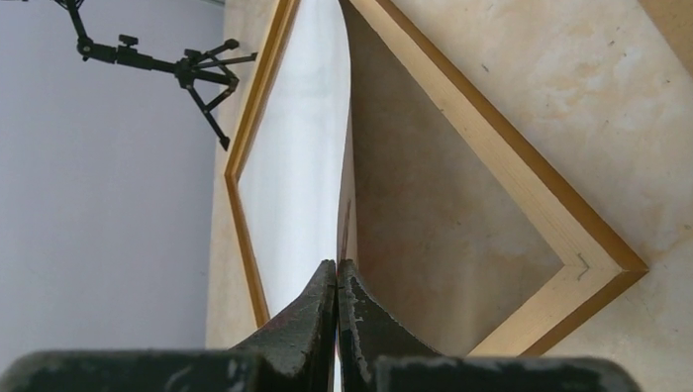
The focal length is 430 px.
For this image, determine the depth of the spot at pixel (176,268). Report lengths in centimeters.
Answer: 73.3 centimeters.
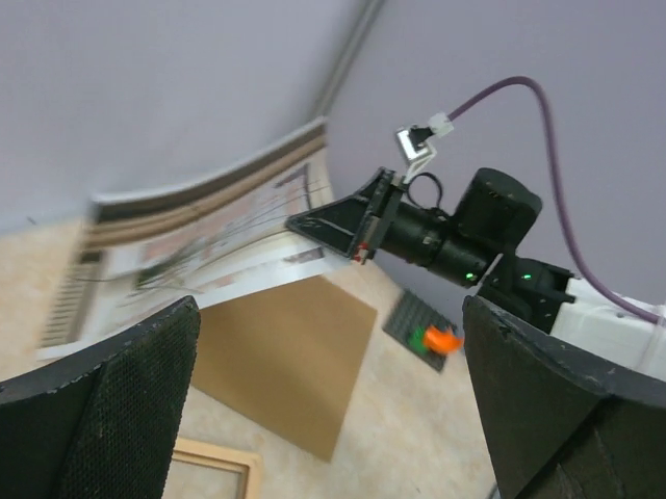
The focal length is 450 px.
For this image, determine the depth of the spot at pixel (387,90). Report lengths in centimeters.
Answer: 86.0 centimeters.
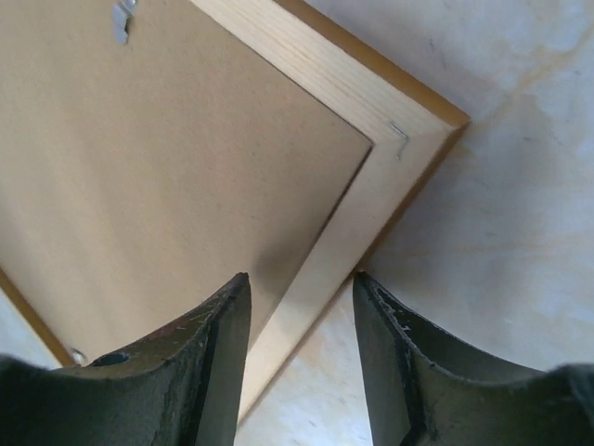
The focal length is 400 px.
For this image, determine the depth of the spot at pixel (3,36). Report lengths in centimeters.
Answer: 22.3 centimeters.
